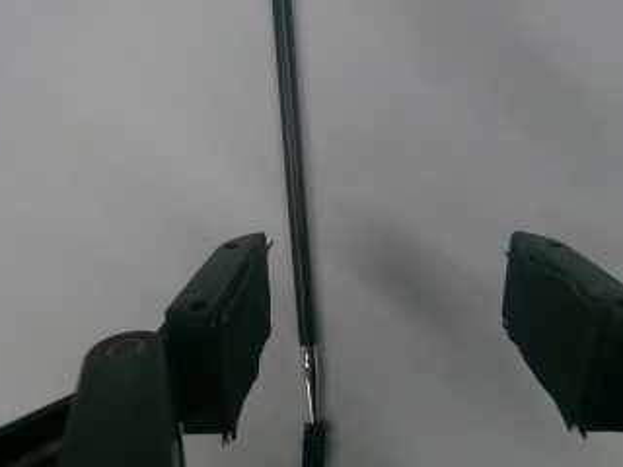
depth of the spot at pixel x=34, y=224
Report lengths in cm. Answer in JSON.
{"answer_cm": 15.5}

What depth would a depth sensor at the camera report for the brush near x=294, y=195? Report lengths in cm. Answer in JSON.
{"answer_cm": 13.9}

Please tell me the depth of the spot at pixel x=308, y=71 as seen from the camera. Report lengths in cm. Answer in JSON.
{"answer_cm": 13.3}

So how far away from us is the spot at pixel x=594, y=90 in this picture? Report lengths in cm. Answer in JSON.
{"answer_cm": 12.1}

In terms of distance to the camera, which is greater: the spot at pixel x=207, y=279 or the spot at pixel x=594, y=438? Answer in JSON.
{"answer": "spot at pixel x=594, y=438"}

